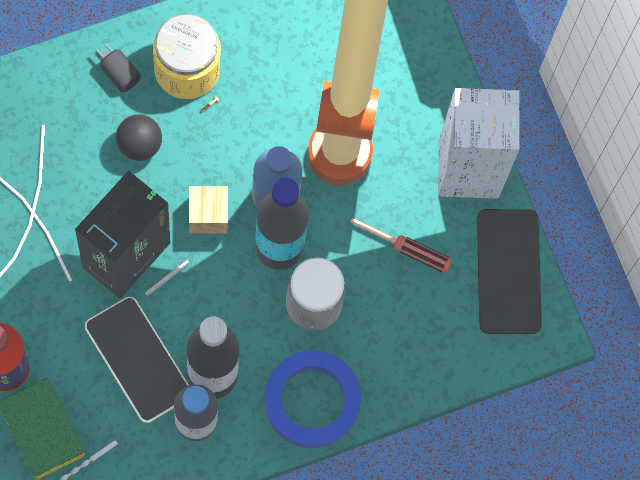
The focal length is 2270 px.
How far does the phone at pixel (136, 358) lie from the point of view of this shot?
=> Approx. 2.72 meters.
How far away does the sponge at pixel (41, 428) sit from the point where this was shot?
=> Approx. 2.67 meters.
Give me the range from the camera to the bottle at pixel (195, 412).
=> Approx. 2.59 meters.
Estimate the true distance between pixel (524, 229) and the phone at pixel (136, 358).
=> Approx. 0.50 meters.
